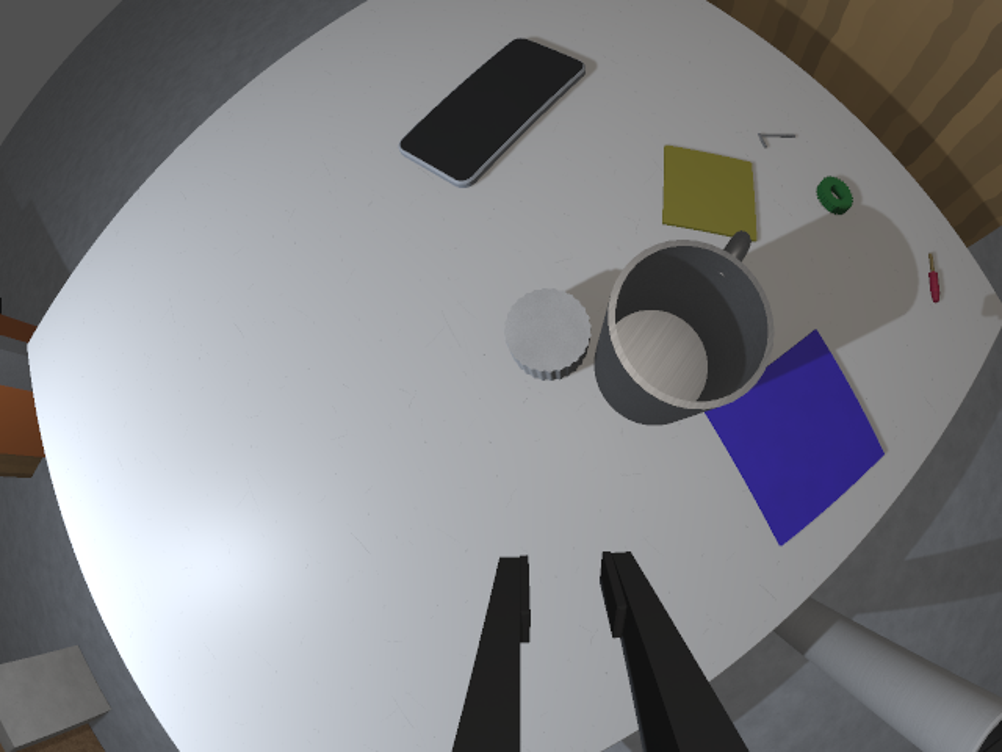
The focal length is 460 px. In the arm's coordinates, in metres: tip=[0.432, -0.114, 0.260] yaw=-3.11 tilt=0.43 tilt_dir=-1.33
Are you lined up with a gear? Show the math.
Gear: pixel (830, 199)
Going straight down, the gripper lands at: (564, 500)
Gap right in the image ≈ 0.211 m
Gap up in the image ≈ 0.194 m
Image right, in the arm's axes = (cos(yaw), sin(yaw)) = (cos(-3.11), sin(-3.11)) = (-1.000, -0.032)
Image up, in the arm's axes = (-sin(yaw), cos(yaw)) = (0.032, -1.000)
Move = gap right × image right + gap up × image up = 0.211 × (-1.000, -0.032) + 0.194 × (0.032, -1.000) = (-0.205, -0.201) m
Target = tip + move = (0.432, -0.114) + (-0.205, -0.201) = (0.227, -0.315) m
Distance to move = √((-0.205)² + (-0.201)²) = 0.287 m
Lined up (within 0.02 m)? 0.287 ≥ 0.02, so no
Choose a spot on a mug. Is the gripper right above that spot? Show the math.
Mug: pixel (683, 331)
Going straight down, the gripper lands at: (564, 500)
Gap right in the image ≈ 0.078 m
Gap up in the image ≈ 0.099 m
Image right, in the arm's axes = (cos(yaw), sin(yaw)) = (cos(-3.11), sin(-3.11)) = (-1.000, -0.032)
Image up, in the arm's axes = (-sin(yaw), cos(yaw)) = (0.032, -1.000)
Move = gap right × image right + gap up × image up = 0.078 × (-1.000, -0.032) + 0.099 × (0.032, -1.000) = (-0.075, -0.101) m
Target = tip + move = (0.432, -0.114) + (-0.075, -0.101) = (0.357, -0.215) m
Distance to move = √((-0.075)² + (-0.101)²) = 0.126 m
Lined up (within 0.02 m)? 0.126 ≥ 0.02, so no
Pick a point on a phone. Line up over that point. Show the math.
Phone: pixel (490, 112)
Going straight down, the gripper lands at: (564, 500)
Gap right in the image ≈ -0.038 m
Gap up in the image ≈ 0.277 m
Image right, in the arm's axes = (cos(yaw), sin(yaw)) = (cos(-3.11), sin(-3.11)) = (-1.000, -0.032)
Image up, in the arm's axes = (-sin(yaw), cos(yaw)) = (0.032, -1.000)
Move = gap right × image right + gap up × image up = -0.038 × (-1.000, -0.032) + 0.277 × (0.032, -1.000) = (0.047, -0.276) m
Target = tip + move = (0.432, -0.114) + (0.047, -0.276) = (0.479, -0.390) m
Distance to move = √(0.047² + (-0.276)²) = 0.280 m
Lined up already (within 0.02 m)? 0.280 ≥ 0.02, so no
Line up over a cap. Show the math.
Cap: pixel (548, 334)
Going straight down, the gripper lands at: (564, 500)
Gap right in the image ≈ -0.005 m
Gap up in the image ≈ 0.092 m
Image right, in the arm's axes = (cos(yaw), sin(yaw)) = (cos(-3.11), sin(-3.11)) = (-1.000, -0.032)
Image up, in the arm's axes = (-sin(yaw), cos(yaw)) = (0.032, -1.000)
Move = gap right × image right + gap up × image up = -0.005 × (-1.000, -0.032) + 0.092 × (0.032, -1.000) = (0.008, -0.092) m
Target = tip + move = (0.432, -0.114) + (0.008, -0.092) = (0.440, -0.206) m
Distance to move = √(0.008² + (-0.092)²) = 0.092 m
Lined up already (within 0.02 m)? 0.092 ≥ 0.02, so no
